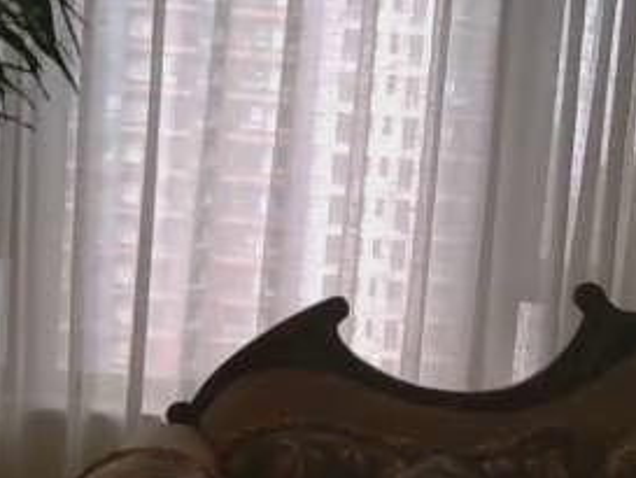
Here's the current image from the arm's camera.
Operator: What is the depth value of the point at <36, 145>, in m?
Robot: 2.56
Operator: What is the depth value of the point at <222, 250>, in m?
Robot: 2.54
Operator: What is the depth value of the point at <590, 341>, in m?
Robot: 1.97
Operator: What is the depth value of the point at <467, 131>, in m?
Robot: 2.55
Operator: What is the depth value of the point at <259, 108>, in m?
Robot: 2.55
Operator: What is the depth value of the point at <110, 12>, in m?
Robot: 2.55
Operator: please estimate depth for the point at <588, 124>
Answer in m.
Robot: 2.56
